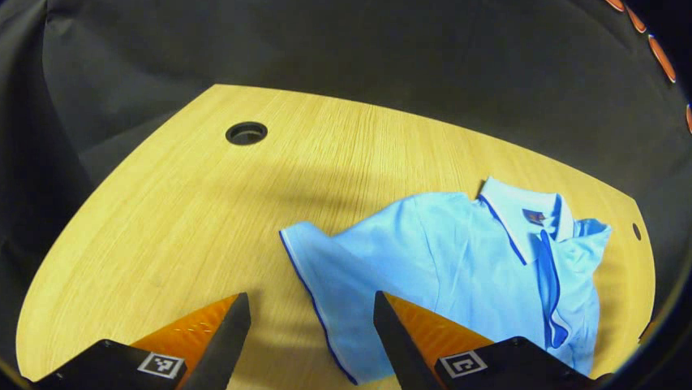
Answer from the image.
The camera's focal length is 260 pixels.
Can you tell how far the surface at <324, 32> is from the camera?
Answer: 277 mm
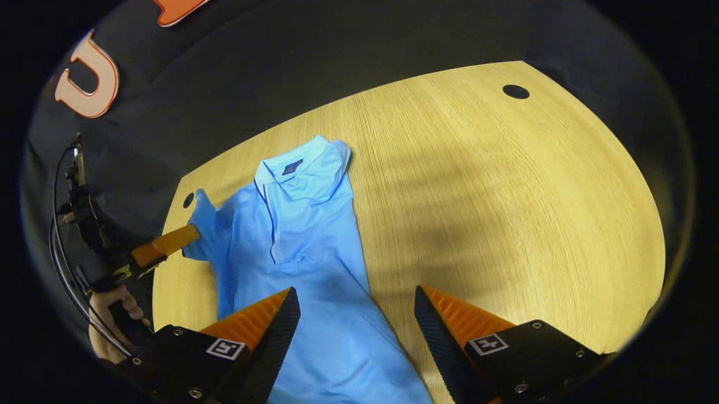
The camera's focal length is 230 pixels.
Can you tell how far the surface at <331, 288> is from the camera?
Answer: 248 mm
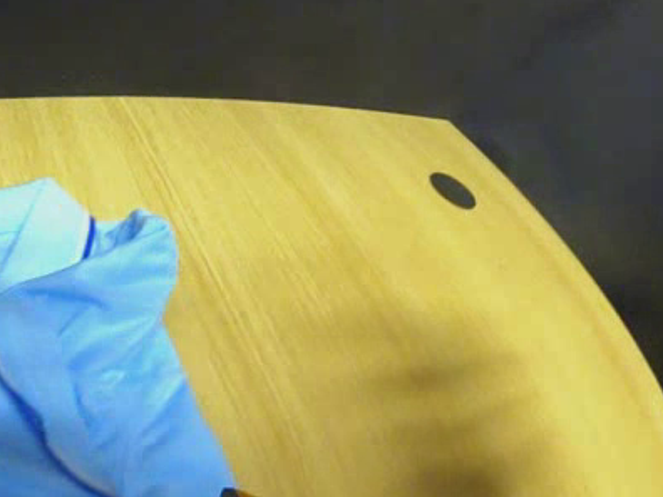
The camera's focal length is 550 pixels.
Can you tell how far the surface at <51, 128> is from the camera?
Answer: 366 mm
